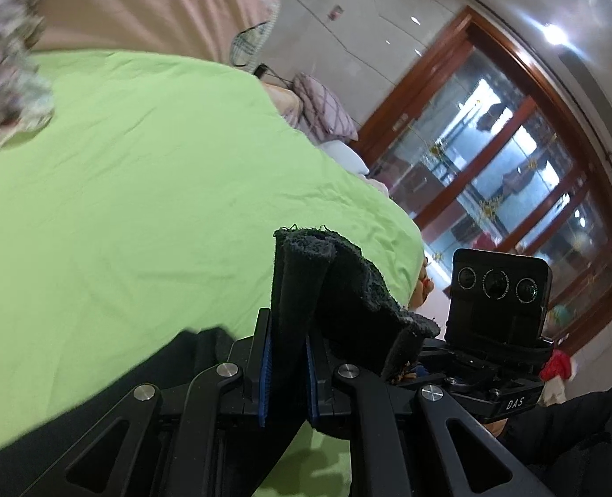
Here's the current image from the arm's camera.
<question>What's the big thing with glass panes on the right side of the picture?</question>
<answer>a wooden framed glass door</answer>
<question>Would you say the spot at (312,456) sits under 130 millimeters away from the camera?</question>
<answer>Nope.</answer>
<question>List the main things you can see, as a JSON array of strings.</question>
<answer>["green bed sheet", "dark cloth", "black gripper", "wooden framed glass door", "pillow", "ceiling light"]</answer>
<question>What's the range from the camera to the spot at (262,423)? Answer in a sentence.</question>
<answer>The spot at (262,423) sits about 66 millimeters away.</answer>
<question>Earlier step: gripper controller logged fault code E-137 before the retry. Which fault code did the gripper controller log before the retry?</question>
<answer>It logged fault code E-137.</answer>
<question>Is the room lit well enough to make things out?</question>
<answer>Yes, the room is lit well enough to make out the main things, with a bright light glaring at the top right.</answer>
